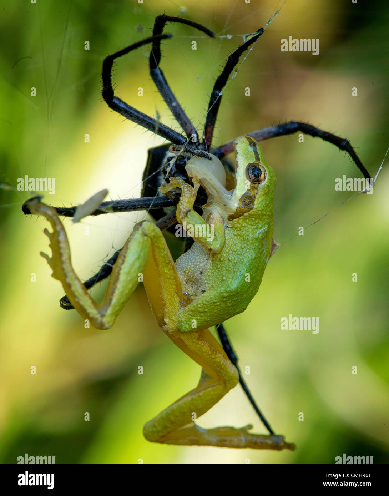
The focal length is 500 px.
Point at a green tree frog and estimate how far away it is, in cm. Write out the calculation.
Position in the image: (192, 282)
Edge pixels: (179, 444), (202, 158)
Apparent size = √((202 − 179)² + (444 − 158)²) = 287 px
Actual size ≈ 4.0 cm
Depth = focal length × actual size / apparent size = 500 × 4.0 / 287 = 7.0 cm
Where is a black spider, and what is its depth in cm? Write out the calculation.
Position in the image: (189, 145)
Edge pixels: (192, 23), (266, 427)
Apparent size = √((266 − 192)² + (427 − 23)²) = 411 px
Actual size ≈ 6.6 cm
Depth = focal length × actual size / apparent size = 500 × 6.6 / 411 = 8.0 cm
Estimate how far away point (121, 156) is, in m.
0.106
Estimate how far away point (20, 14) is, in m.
0.095
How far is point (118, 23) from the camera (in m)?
0.099
